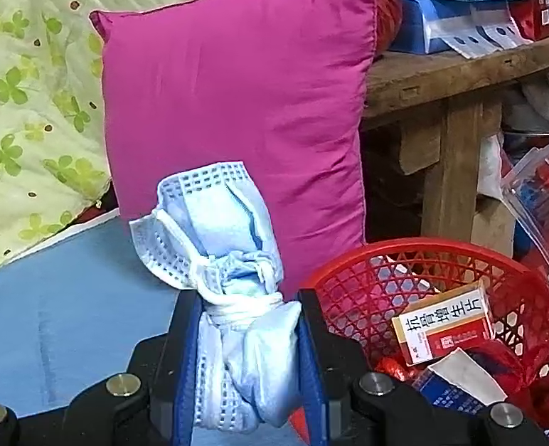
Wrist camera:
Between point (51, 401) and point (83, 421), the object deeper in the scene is point (51, 401).
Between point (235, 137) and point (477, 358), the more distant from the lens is point (235, 137).
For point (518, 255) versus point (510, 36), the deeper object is point (518, 255).
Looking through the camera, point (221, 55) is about 39 centimeters away.
